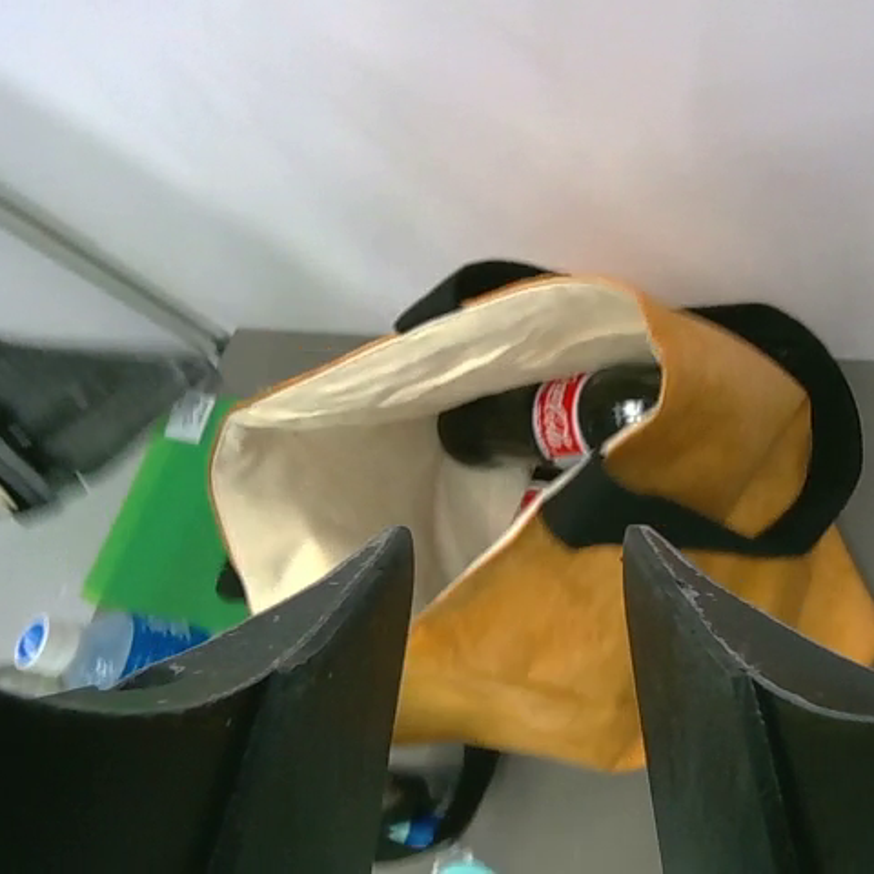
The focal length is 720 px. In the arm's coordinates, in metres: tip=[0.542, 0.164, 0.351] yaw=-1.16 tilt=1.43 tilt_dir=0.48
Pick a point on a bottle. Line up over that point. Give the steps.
Bottle: at (558, 419)
Spot straight below the gripper: (782, 747)
Gap right in the image ≈ -0.072 m
Gap up in the image ≈ 0.159 m
Image right, in the arm's axes = (cos(yaw), sin(yaw)) = (cos(-1.16), sin(-1.16)) = (0.399, -0.917)
Image up, in the arm's axes = (-sin(yaw), cos(yaw)) = (0.917, 0.399)
Move = gap right × image right + gap up × image up = -0.072 × (0.399, -0.917) + 0.159 × (0.917, 0.399) = (0.117, 0.129) m
Goal = tip + move = (0.542, 0.164) + (0.117, 0.129) = (0.659, 0.293) m
Length of the move = √(0.117² + 0.129²) = 0.174 m
Lined up before the move (within 0.02 m)? 0.174 ≥ 0.02, so no
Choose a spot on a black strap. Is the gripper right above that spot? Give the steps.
Black strap: at (481, 763)
Spot straight below the gripper: (782, 747)
Gap right in the image ≈ -0.190 m
Gap up in the image ≈ 0.002 m
Image right, in the arm's axes = (cos(yaw), sin(yaw)) = (cos(-1.16), sin(-1.16)) = (0.399, -0.917)
Image up, in the arm's axes = (-sin(yaw), cos(yaw)) = (0.917, 0.399)
Move = gap right × image right + gap up × image up = -0.190 × (0.399, -0.917) + 0.002 × (0.917, 0.399) = (-0.074, 0.175) m
Goal = tip + move = (0.542, 0.164) + (-0.074, 0.175) = (0.468, 0.339) m
Length of the move = √((-0.074)² + 0.175²) = 0.190 m
Lined up (within 0.02 m)? 0.190 ≥ 0.02, so no
